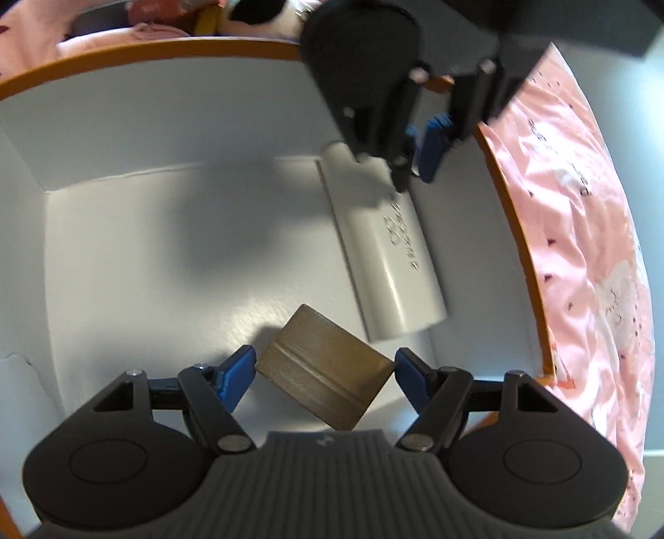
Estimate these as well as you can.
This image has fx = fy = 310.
Distance (the white case located at x=390, y=257, the surface at x=387, y=243) (cm):
1
estimated 3D distance, the gold box located at x=325, y=367 to the big white carton located at x=125, y=232 (cm):
16
closer one (the white case located at x=390, y=257, the gold box located at x=325, y=367):
gold box
